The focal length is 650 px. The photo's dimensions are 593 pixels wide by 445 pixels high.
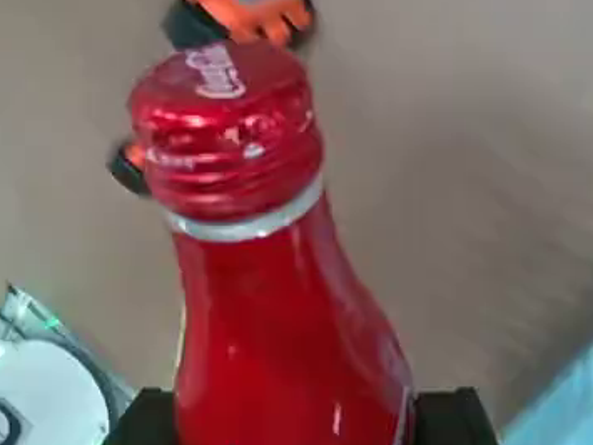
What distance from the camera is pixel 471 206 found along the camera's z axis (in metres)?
0.477

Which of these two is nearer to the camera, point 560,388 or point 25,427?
point 560,388

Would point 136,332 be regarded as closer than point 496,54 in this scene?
No

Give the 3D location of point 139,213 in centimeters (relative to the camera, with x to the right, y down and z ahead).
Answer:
(-14.3, -0.9, 60.9)

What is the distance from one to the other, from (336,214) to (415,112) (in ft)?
0.348

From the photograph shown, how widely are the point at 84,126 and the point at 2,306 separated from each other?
0.796ft

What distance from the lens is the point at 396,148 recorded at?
1.607 feet

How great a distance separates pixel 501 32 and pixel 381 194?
0.494ft

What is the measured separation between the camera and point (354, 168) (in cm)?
50.8

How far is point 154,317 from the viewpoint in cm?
63.6

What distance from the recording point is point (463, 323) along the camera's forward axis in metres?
0.505

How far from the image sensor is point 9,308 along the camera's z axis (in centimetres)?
71.7

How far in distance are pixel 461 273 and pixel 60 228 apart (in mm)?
394

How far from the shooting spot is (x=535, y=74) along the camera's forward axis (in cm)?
43.4

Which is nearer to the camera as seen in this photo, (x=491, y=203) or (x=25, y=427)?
(x=491, y=203)

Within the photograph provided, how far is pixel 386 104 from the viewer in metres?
0.484

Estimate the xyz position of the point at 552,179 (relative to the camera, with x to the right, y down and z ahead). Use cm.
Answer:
(18.3, -3.0, 44.8)
